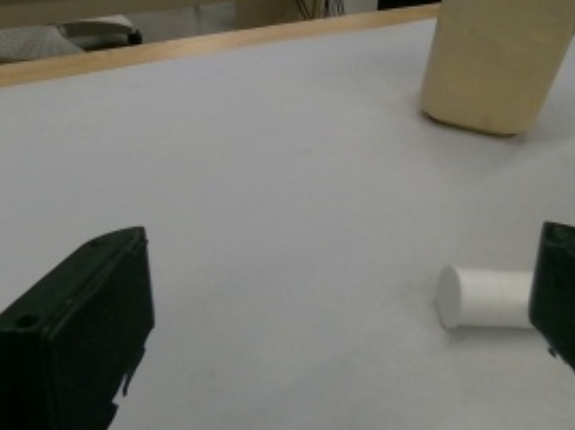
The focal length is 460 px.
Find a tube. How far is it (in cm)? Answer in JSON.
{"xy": [484, 297], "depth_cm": 18.8}
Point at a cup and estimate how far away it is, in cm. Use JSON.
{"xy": [506, 45], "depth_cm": 28.5}
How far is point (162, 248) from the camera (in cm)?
22.9
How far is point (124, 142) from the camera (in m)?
0.298
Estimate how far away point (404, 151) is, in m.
0.308
